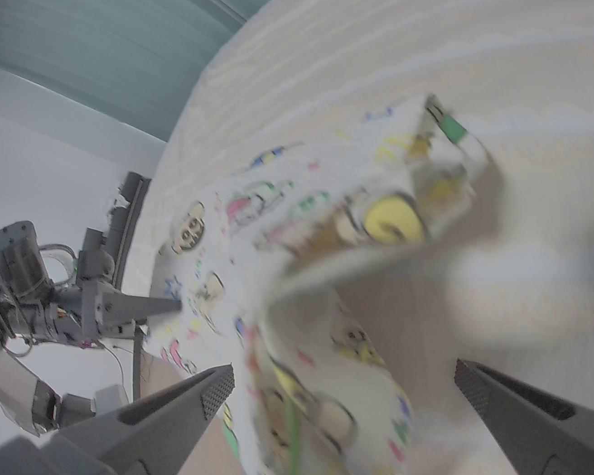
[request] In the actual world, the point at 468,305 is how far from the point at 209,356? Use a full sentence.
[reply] From the point at 468,305 to the point at 209,356 it is 17.2 cm.
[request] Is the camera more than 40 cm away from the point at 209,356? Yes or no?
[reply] no
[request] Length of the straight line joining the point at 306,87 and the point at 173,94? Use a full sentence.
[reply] The point at 306,87 and the point at 173,94 sit about 213.3 cm from each other.
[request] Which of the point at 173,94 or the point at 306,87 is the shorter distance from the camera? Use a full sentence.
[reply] The point at 173,94 and the point at 306,87 differ in depth, and the closer of them is the point at 306,87.
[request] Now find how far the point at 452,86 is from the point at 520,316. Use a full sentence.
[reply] The Euclidean distance from the point at 520,316 to the point at 452,86 measures 13.7 cm.
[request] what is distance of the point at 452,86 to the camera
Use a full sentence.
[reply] The photo places the point at 452,86 at a depth of 11.2 cm.
